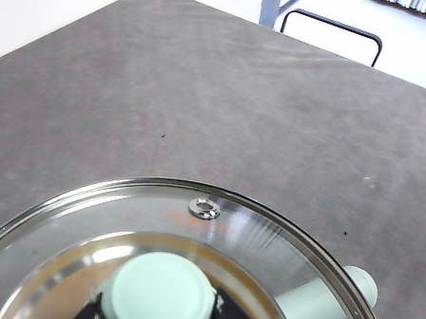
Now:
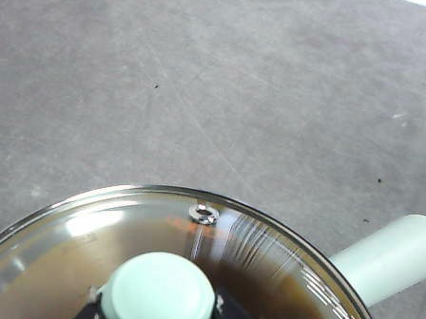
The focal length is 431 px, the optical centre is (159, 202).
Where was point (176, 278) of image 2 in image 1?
moved
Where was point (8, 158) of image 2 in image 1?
[32, 189]
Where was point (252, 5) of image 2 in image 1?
[252, 69]
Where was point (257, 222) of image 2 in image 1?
moved
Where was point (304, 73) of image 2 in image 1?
[291, 134]
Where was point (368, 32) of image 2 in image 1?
[351, 101]
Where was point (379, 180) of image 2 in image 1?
[345, 233]
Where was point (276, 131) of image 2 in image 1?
[261, 183]
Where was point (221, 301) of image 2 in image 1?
on the gripper
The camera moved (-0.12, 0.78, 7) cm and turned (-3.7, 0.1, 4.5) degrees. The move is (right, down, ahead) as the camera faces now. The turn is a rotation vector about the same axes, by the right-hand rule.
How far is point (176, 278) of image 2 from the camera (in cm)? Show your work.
In image 1: it moved, so can't triangulate
Depth by eye ≈ 11.4 cm
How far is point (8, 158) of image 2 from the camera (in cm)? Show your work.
In image 1: (32, 189)
Lens distortion: small
Corrected for the turn = (32, 189) rotated by (3.7, -0.1, -4.5) degrees = (29, 171)
Parallax in x = 29 − 8 = 21 px
Pixels from centre = 29 − 159 = -130 px
Depth = (focal length × move right − pixels from centre × move ahead) / parallax = (431 × (-0.12) − (-130) × 7) / 21 = (-51.72 − (-910)) / 21 = 858.28 / 21 = 40.9 cm
